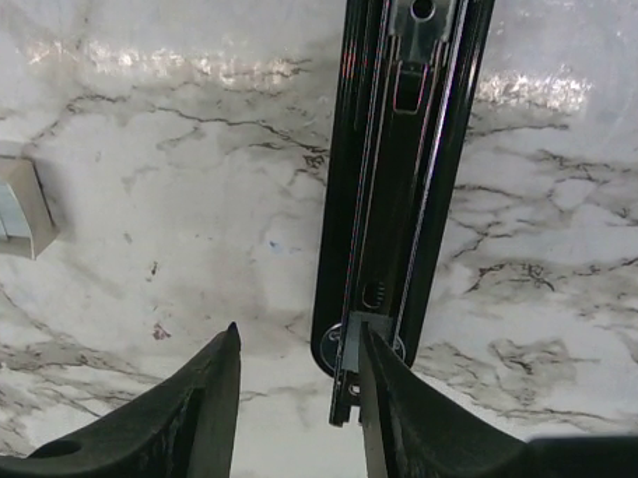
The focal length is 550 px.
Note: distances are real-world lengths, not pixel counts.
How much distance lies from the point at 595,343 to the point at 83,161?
174mm

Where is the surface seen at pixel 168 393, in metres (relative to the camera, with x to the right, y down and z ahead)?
(-0.027, 0.028, 0.098)

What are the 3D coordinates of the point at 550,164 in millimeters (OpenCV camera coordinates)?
(62, -20, 148)

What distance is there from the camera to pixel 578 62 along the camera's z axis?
133 millimetres

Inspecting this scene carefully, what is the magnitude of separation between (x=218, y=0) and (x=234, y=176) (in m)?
0.048

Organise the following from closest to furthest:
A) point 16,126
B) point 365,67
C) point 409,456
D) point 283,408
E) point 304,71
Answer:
point 409,456
point 365,67
point 304,71
point 16,126
point 283,408

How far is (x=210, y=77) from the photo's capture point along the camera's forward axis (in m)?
0.148

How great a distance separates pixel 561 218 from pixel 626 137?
2.7 centimetres

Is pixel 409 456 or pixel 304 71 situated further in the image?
pixel 304 71

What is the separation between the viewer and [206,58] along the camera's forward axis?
5.73 inches

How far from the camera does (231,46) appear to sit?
0.469 feet

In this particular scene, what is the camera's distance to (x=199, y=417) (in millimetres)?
94

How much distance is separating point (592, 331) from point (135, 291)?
0.516 ft

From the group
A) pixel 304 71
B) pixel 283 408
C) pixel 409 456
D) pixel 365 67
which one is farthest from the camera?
pixel 283 408

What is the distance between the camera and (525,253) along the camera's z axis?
164mm

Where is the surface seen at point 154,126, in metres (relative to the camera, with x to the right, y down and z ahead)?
(-0.047, -0.032, 0.159)

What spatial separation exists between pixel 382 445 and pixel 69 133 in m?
0.131

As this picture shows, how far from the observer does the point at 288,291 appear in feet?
0.611

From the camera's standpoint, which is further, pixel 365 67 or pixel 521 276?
pixel 521 276

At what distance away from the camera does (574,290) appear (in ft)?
0.555

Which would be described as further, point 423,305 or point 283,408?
point 283,408

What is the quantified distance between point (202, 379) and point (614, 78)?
0.118 metres

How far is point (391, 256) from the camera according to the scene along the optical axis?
0.140 m
